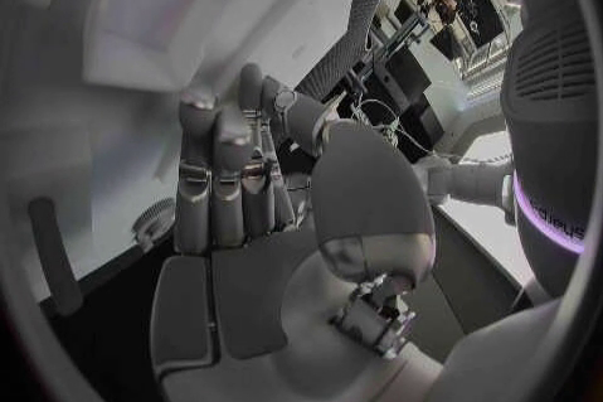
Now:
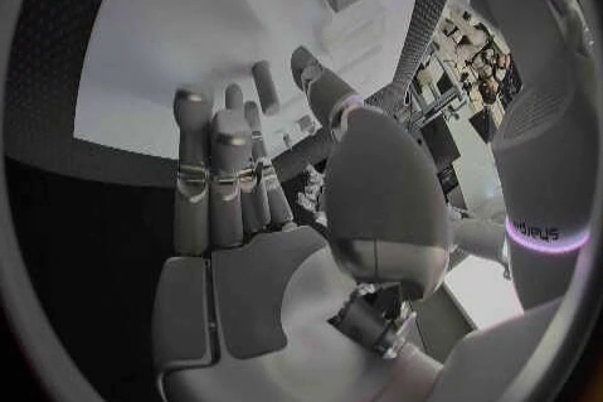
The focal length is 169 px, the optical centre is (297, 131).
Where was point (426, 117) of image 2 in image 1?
[389, 51]
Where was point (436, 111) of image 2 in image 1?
[398, 43]
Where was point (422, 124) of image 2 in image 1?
[386, 59]
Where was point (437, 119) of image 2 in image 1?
[401, 50]
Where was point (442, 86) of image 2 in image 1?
[400, 14]
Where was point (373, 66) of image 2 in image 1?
[305, 22]
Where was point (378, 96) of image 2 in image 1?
[330, 55]
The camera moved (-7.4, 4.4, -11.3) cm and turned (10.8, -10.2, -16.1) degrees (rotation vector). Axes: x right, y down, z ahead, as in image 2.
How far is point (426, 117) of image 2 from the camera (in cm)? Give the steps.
Same point in image 1: (389, 51)
Lens distortion: too large to triangulate
Depth by eye ≈ 107.8 cm
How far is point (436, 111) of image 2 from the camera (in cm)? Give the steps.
Same point in image 1: (398, 43)
Lens distortion: too large to triangulate
Depth by eye ≈ 102.9 cm
